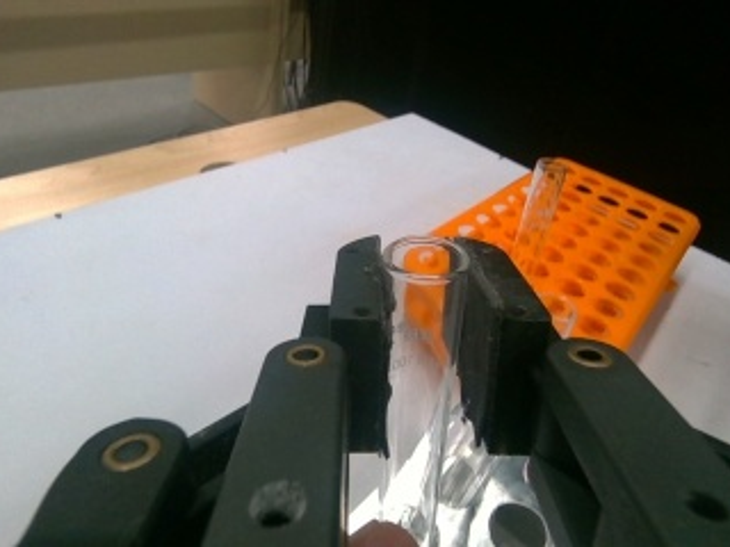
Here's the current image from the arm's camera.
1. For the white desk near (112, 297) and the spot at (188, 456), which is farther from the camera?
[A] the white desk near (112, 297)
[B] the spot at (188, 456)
[A]
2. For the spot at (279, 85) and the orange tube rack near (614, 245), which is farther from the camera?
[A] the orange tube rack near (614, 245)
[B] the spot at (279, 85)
[B]
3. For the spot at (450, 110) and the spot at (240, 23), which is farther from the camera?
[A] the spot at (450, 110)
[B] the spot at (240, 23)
[B]
